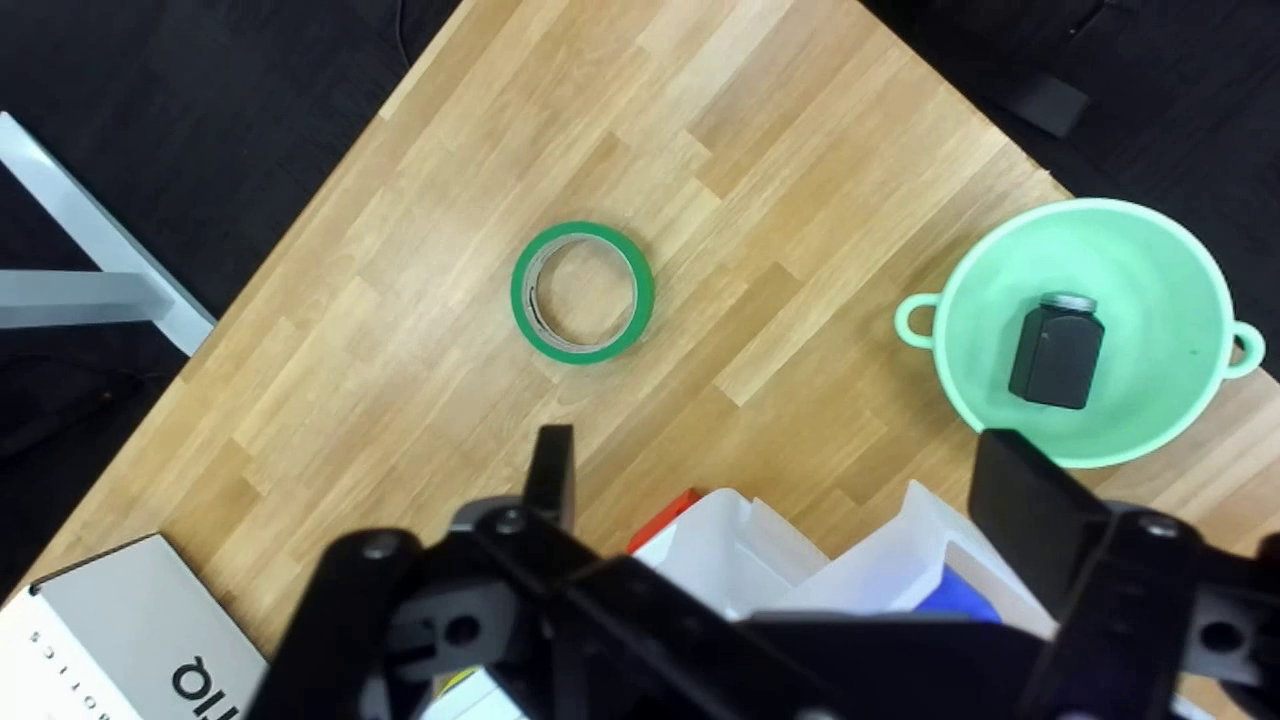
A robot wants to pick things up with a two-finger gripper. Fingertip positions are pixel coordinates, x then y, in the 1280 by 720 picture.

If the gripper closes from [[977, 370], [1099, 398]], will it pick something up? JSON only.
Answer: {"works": true}

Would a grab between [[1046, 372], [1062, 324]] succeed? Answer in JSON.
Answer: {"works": false, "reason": "too_narrow"}

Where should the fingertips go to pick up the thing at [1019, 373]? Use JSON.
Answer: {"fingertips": [[983, 339], [1111, 358]]}

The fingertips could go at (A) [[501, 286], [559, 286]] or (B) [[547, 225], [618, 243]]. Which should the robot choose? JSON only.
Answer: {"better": "A", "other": "finger_hits_object"}

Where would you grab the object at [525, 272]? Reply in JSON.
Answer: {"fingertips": [[590, 330], [593, 375]]}

